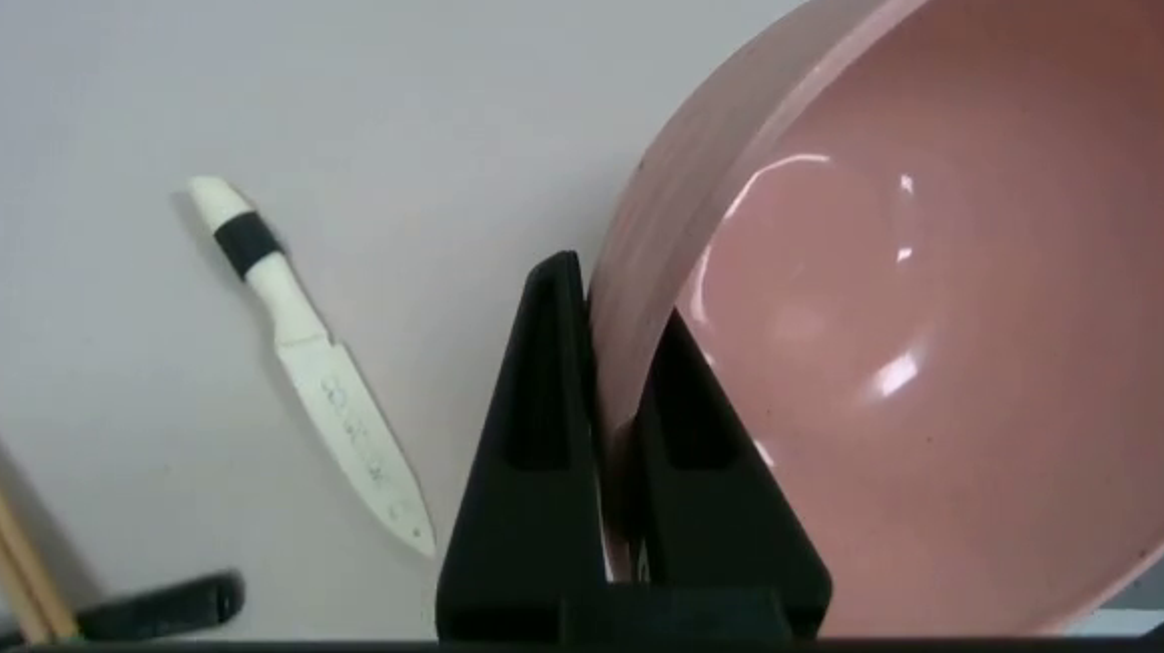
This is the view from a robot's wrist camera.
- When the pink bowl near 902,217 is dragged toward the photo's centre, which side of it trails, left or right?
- Right.
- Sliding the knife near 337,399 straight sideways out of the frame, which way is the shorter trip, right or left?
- Left.
